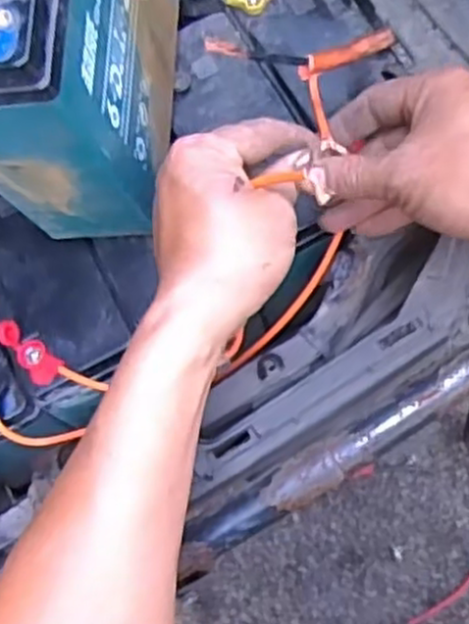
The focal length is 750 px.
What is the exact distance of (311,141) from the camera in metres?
0.41

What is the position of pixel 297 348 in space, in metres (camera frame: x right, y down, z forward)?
(0.038, 0.022, 0.433)

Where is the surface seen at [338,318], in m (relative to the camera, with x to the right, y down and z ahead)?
(0.062, 0.005, 0.436)

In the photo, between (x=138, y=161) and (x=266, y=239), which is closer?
(x=266, y=239)

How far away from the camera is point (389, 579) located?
695 mm

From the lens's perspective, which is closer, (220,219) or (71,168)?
(220,219)

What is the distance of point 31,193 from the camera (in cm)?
42.5

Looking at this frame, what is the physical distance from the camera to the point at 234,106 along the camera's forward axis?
0.49m

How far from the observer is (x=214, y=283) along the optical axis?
346mm

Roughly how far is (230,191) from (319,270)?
11.9 centimetres

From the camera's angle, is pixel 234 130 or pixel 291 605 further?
pixel 291 605

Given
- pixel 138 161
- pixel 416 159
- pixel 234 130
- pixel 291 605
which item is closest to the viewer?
pixel 416 159

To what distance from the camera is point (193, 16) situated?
55.1cm

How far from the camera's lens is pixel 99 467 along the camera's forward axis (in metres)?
0.31

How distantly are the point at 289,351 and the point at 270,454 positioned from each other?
0.06 meters

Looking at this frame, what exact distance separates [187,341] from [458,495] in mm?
479

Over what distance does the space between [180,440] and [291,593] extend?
1.443ft

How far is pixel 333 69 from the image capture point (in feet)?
1.46

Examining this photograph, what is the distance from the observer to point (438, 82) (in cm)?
36.2

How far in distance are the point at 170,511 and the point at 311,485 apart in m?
0.10

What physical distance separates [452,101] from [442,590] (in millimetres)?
502

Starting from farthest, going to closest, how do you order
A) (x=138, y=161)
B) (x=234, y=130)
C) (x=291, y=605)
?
(x=291, y=605)
(x=138, y=161)
(x=234, y=130)

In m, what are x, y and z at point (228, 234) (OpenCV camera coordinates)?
(-0.002, -0.035, 0.350)
